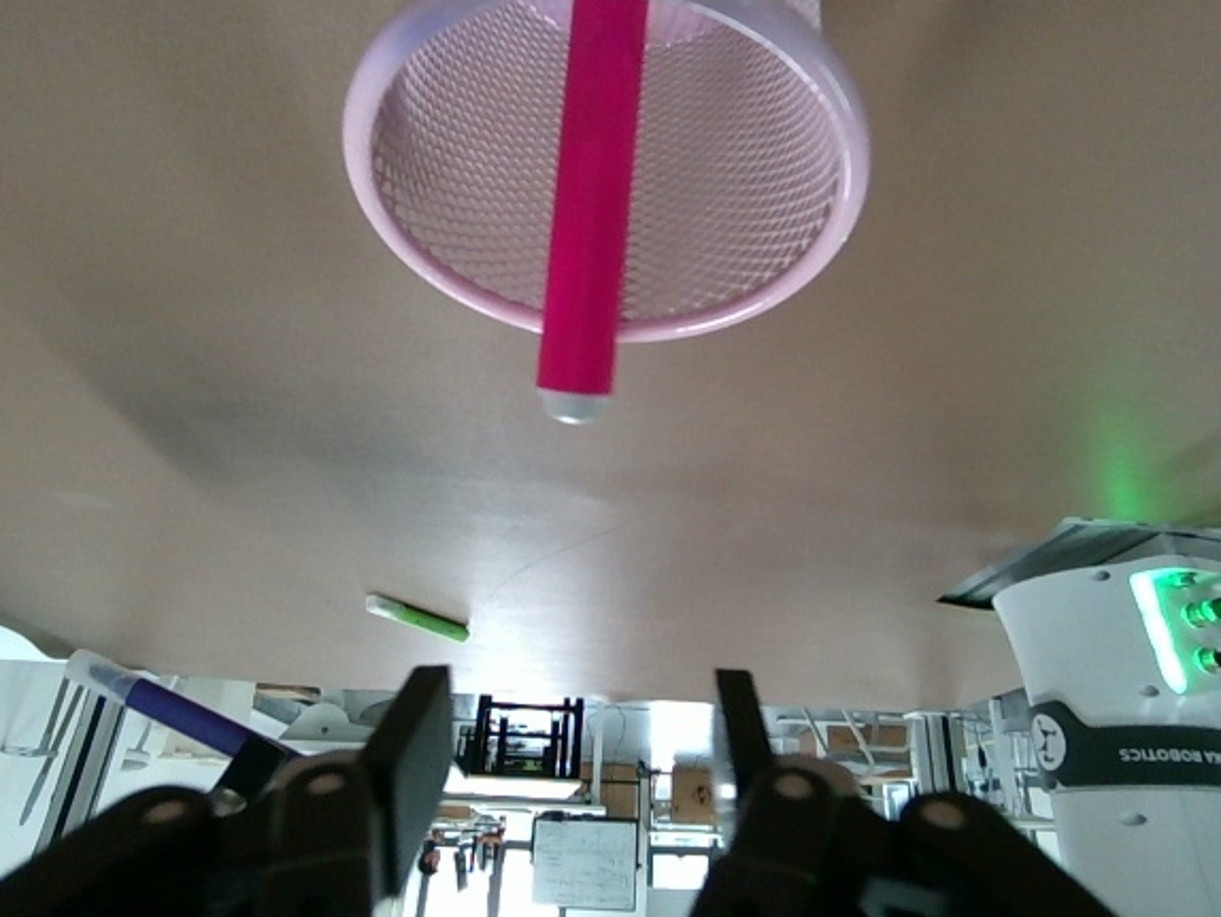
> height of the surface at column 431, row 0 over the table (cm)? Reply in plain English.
Measured up from the table, the surface at column 431, row 0 is at 9.3 cm.
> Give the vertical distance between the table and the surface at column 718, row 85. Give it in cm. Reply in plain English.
Measured up from the table, the surface at column 718, row 85 is at 4.8 cm.
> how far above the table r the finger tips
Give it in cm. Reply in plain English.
The fingertips are 17.3 cm off the table.
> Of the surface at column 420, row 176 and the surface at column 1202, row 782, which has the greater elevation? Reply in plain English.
Of the surface at column 420, row 176 and the surface at column 1202, row 782, the surface at column 1202, row 782 is higher.
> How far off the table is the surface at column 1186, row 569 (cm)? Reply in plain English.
The surface at column 1186, row 569 is 2.0 cm above the table.
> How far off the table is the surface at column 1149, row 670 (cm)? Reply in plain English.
The surface at column 1149, row 670 is 8.1 cm above the table.
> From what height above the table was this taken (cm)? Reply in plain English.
The lens's height over the table is 19.8 cm.
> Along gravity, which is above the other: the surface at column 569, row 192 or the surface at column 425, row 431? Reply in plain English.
The one that's higher is the surface at column 569, row 192.
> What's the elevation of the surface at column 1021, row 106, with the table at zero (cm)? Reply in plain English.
Relative to the table, the height of the surface at column 1021, row 106 is 0.0 cm.
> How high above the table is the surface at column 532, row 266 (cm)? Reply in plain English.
Relative to the table, the height of the surface at column 532, row 266 is 8.5 cm.
